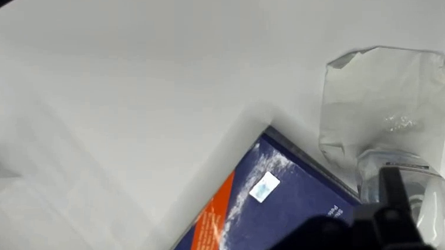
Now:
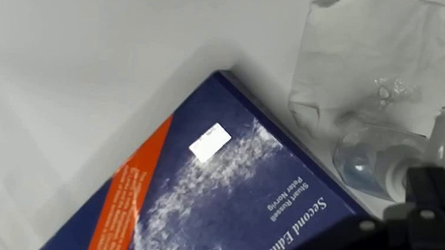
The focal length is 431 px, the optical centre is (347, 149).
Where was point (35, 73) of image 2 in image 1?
[125, 145]
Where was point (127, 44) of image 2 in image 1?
[191, 116]
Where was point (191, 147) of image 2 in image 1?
[250, 192]
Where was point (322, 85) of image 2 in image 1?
[343, 128]
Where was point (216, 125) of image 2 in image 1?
[268, 173]
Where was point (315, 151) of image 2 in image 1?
[343, 180]
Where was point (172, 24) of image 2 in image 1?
[222, 96]
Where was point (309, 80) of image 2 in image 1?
[332, 125]
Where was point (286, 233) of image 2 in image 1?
hidden
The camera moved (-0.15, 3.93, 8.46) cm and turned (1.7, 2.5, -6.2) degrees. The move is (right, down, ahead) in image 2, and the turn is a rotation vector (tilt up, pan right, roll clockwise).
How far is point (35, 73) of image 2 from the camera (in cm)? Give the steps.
Same point in image 1: (125, 145)
Lens distortion: small
With the camera's turn undone = (125, 145) rotated by (-1.7, -2.5, 6.2) degrees = (102, 132)
Disparity in x = 102 - 35 = 67 px
Pixels from centre = 102 - 347 = -245 px
Depth = (focal length * move right - pixels from centre * move ahead) / disparity = (431 * (-0.15) - (-245) * 8.46) / 67 = (-64.65 - (-2072.7)) / 67 = 2008.05 / 67 = 30.0 cm
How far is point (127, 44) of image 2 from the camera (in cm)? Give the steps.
Same point in image 1: (191, 116)
Lens distortion: small
With the camera's turn undone = (191, 116) rotated by (-1.7, -2.5, 6.2) degrees = (174, 110)
Disparity in y = 110 - 44 = 66 px
Pixels from centre = 110 - 149 = -39 px
Depth = (focal length * move down - pixels from centre * move ahead) / disparity = (431 * 3.93 - (-39) * 8.46) / 66 = (1693.83 - (-329.94)) / 66 = 2023.77 / 66 = 30.7 cm
